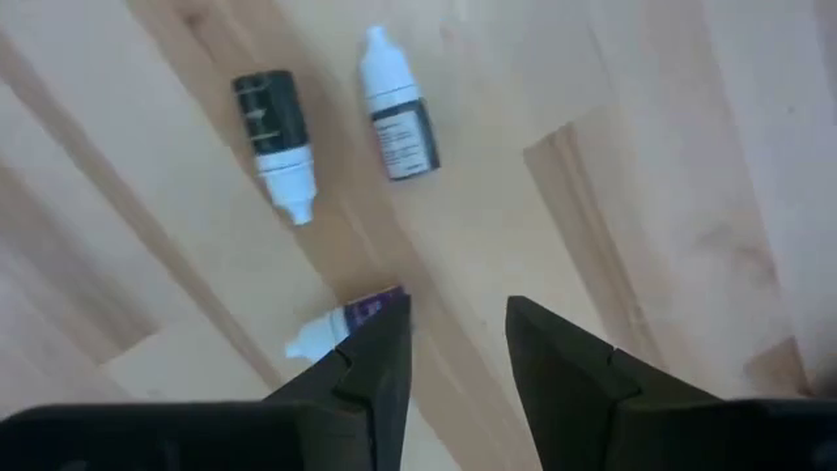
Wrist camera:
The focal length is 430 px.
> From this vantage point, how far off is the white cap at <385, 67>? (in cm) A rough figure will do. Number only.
13
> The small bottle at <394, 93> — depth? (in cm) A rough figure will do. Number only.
13
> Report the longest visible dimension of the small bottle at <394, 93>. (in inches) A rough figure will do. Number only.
2
